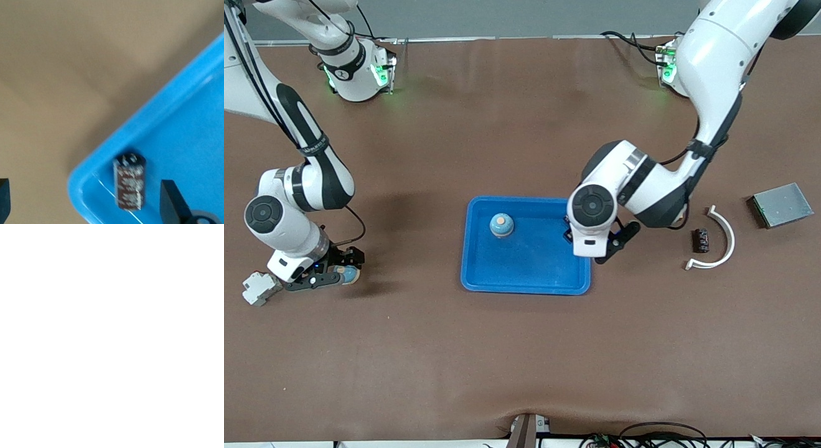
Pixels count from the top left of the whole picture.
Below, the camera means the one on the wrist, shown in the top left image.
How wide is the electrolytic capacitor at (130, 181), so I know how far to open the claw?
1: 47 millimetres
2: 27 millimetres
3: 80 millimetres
2: 27 millimetres
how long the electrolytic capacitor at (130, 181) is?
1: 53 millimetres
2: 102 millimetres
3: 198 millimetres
1: 53 millimetres
